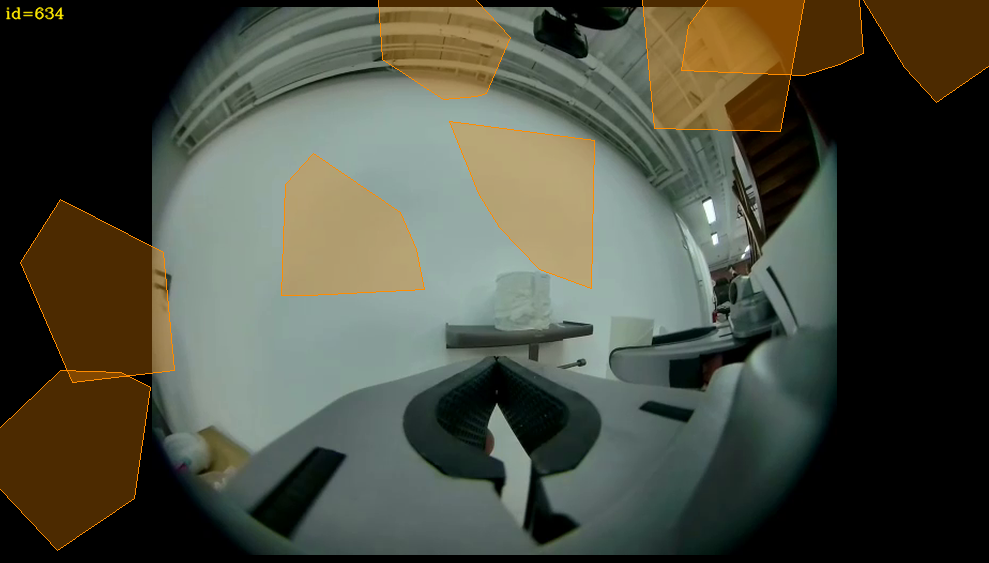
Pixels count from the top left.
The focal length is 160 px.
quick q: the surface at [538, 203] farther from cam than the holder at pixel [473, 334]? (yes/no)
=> yes
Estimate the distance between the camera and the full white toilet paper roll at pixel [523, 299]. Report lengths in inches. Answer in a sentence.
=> The depth at the full white toilet paper roll at pixel [523, 299] is 10.3 inches.
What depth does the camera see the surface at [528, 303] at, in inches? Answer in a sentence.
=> Along the camera's viewing axis, the surface at [528, 303] is 10.4 inches out.
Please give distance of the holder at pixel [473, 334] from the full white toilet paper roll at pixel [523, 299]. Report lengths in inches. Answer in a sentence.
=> Measured in 3D, the distance from the holder at pixel [473, 334] to the full white toilet paper roll at pixel [523, 299] is 3.9 inches.
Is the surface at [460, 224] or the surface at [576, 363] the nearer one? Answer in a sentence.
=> Between the surface at [460, 224] and the surface at [576, 363], the lens is nearest to the surface at [576, 363].
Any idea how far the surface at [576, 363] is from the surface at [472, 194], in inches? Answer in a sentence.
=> The surface at [472, 194] lies at a distance from the surface at [576, 363] of about 19.2 inches.
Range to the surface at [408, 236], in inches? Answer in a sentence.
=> The surface at [408, 236] is at a depth of 12.8 inches.
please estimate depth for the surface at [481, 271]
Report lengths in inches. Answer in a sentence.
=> The range from the camera to the surface at [481, 271] is 14.0 inches.
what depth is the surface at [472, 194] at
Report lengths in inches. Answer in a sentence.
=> The distance from the camera to the surface at [472, 194] is 16.0 inches.
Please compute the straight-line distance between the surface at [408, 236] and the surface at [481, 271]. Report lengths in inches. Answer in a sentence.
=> The distance from the surface at [408, 236] to the surface at [481, 271] is 7.2 inches.
